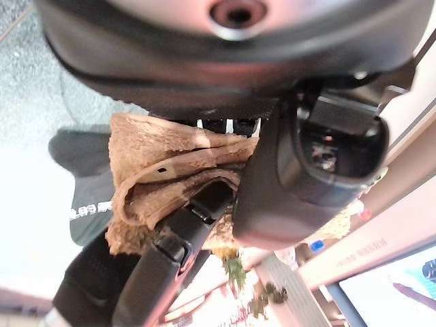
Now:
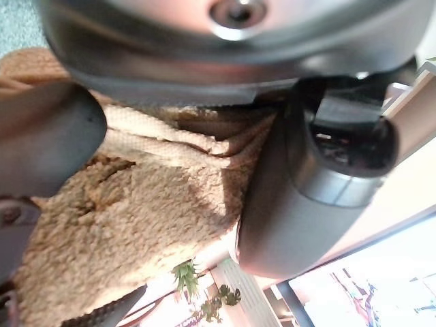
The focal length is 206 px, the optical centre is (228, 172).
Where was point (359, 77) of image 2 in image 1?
on the gripper
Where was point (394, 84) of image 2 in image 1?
on the gripper
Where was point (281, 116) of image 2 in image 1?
on the gripper
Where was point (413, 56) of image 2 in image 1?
on the gripper
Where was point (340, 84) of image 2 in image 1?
on the gripper
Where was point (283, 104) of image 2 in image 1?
on the gripper
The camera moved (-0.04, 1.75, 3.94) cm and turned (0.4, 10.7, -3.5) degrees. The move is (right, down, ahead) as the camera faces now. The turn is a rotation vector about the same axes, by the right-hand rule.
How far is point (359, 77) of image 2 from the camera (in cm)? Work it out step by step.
In image 1: it moves with the camera, so can't triangulate
Depth by eye ~ 5.3 cm
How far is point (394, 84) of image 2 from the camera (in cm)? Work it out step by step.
In image 1: it moves with the camera, so can't triangulate
Depth by eye ~ 5.4 cm
